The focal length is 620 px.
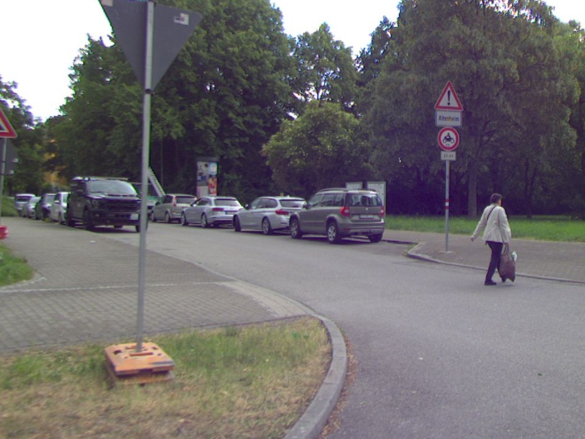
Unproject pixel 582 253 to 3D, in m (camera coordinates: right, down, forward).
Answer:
(7.26, 0.85, 14.78)

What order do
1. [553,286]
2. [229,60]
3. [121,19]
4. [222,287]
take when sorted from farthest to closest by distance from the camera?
1. [229,60]
2. [553,286]
3. [222,287]
4. [121,19]

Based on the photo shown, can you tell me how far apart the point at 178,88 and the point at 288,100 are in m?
8.51

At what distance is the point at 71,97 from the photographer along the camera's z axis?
6582cm

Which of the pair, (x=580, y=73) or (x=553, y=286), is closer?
(x=553, y=286)

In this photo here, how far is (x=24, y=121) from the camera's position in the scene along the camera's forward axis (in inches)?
1954

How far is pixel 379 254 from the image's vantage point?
15819 millimetres

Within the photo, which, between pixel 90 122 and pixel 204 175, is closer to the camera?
pixel 204 175

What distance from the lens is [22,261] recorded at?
12307mm

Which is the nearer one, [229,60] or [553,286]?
[553,286]

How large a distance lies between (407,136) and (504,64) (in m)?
6.25

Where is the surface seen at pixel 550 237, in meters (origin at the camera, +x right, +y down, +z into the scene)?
(7.92, 0.54, 18.29)

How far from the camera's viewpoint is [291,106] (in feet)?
172

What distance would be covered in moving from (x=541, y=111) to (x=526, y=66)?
2.59 metres

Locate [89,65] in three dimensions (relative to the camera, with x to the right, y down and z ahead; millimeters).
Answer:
(-20038, -14991, 66139)

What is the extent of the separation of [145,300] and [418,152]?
26.0 metres

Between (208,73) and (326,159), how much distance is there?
47.2 ft

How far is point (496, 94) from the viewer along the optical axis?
30.7 metres

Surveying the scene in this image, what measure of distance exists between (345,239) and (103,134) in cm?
4859

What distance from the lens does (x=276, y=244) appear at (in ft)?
60.6

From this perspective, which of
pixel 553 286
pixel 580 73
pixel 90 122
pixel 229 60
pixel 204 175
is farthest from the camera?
pixel 90 122

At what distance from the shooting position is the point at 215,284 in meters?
10.0

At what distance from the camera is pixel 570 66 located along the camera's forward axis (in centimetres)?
3220
